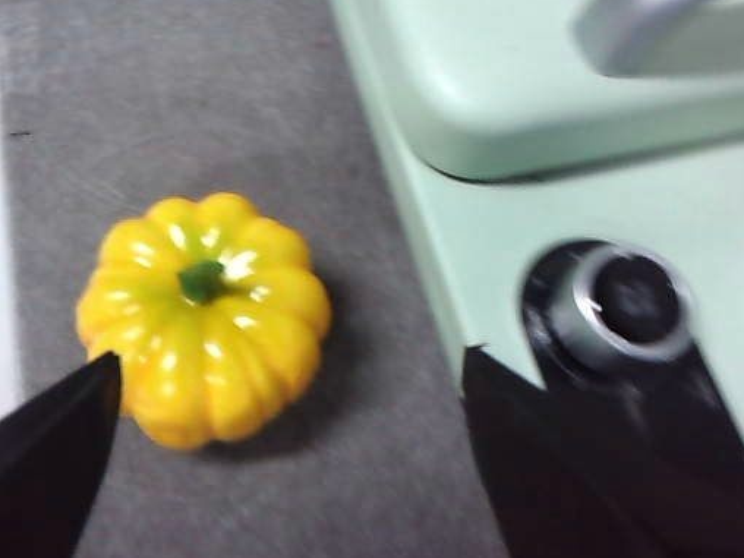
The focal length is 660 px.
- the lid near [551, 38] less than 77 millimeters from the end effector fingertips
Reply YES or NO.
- NO
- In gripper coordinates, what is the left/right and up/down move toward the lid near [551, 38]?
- right 78 millimeters / up 49 millimeters
